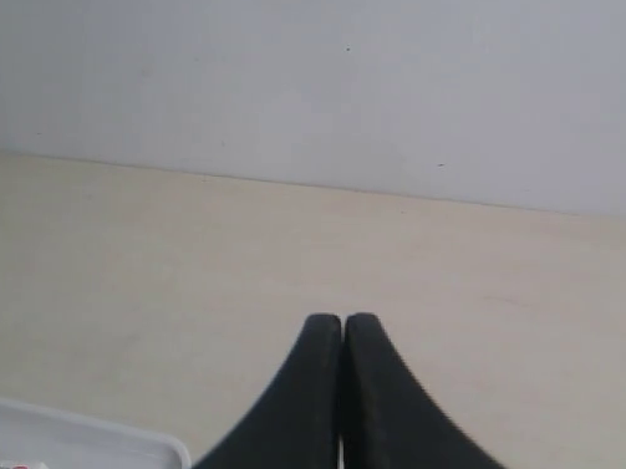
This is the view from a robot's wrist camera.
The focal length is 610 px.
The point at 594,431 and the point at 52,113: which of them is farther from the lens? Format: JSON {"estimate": "point at 52,113"}
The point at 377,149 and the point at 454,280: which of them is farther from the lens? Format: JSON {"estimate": "point at 377,149"}
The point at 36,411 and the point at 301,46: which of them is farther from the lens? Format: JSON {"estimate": "point at 301,46"}
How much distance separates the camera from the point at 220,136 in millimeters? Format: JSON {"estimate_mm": 773}
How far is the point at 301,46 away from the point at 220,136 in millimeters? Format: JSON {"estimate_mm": 178}
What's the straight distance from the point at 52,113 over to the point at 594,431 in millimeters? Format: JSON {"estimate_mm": 759}
